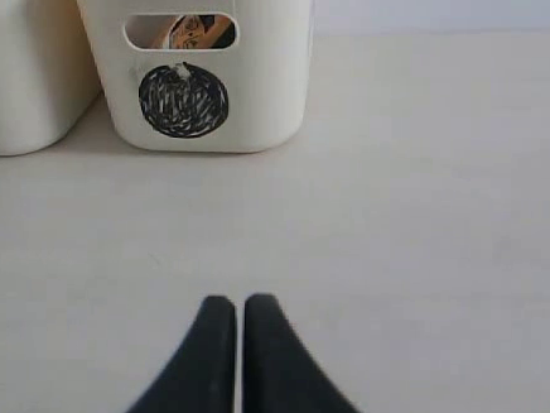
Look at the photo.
Operator: Which is at a greater distance from the camera, the surface at (239,35) or the surface at (437,80)?
Robot: The surface at (437,80).
Operator: Does the camera see the surface at (544,270) at a greater distance than the surface at (433,373)? (yes/no)
Robot: Yes.
Operator: Please tell me the depth of the surface at (59,83) as seen from the camera. Report lengths in inches.
Robot: 19.2 inches.
Operator: Give me the depth of the surface at (445,71). Report lengths in inches.
Robot: 22.8 inches.
Operator: Estimate the distance from the camera to the surface at (270,102). Report lengths in inches.
Robot: 17.9 inches.
Operator: How far is it from the surface at (59,83) over to the surface at (239,35)? Report lengths in inches.
Robot: 6.6 inches.
